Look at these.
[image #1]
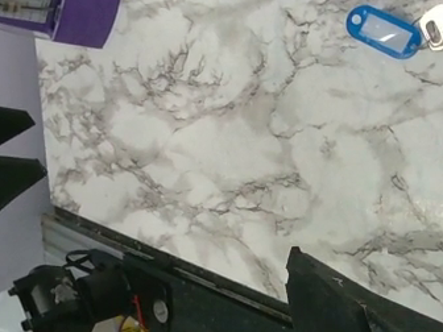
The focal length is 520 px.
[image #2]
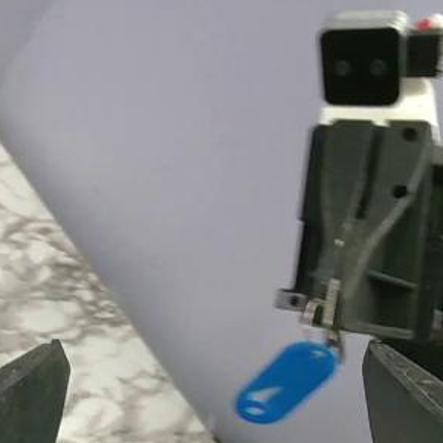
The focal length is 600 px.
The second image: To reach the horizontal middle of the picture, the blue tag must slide left.
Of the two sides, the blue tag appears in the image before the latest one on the right.
